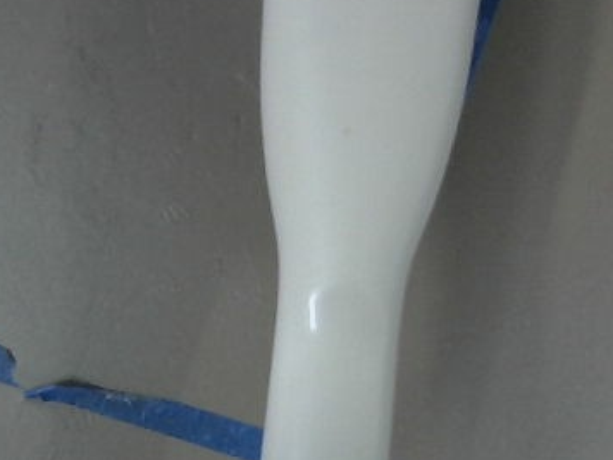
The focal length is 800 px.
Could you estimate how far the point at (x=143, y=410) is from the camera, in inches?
8.1
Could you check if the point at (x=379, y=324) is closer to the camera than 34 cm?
yes
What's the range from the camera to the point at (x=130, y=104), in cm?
19.6
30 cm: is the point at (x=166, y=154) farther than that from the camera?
no
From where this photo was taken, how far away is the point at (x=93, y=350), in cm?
20.4
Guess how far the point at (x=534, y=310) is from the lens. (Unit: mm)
200
